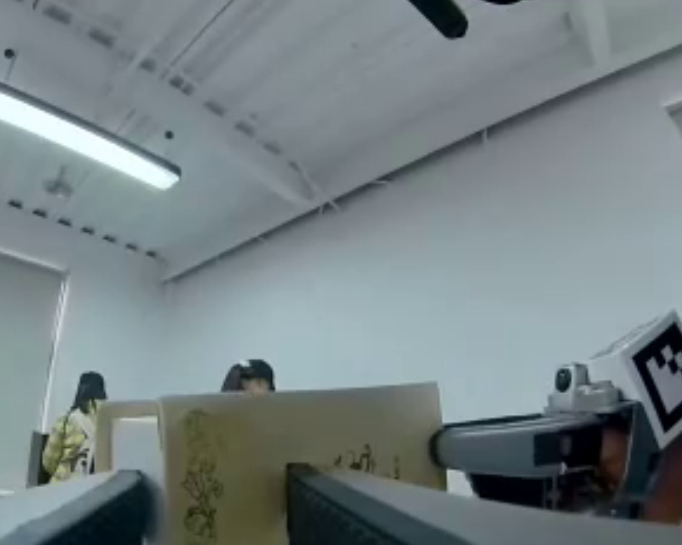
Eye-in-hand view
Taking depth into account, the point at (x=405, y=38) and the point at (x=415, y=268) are 1.2 m apart.
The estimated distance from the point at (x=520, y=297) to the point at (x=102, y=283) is 3.2 m.
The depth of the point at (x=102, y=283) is 2.8 m.
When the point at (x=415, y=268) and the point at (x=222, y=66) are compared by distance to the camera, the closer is the point at (x=222, y=66).
